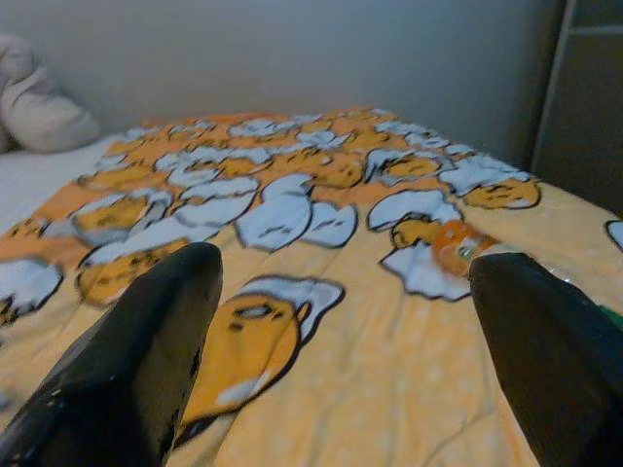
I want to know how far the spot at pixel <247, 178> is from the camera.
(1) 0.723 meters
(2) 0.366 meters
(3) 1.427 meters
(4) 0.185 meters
1
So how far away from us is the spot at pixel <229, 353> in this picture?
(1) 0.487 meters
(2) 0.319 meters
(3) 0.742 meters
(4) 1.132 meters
2
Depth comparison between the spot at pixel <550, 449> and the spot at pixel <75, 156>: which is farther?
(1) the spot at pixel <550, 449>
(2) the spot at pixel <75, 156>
2
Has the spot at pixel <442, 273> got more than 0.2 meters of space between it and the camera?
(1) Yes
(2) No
1
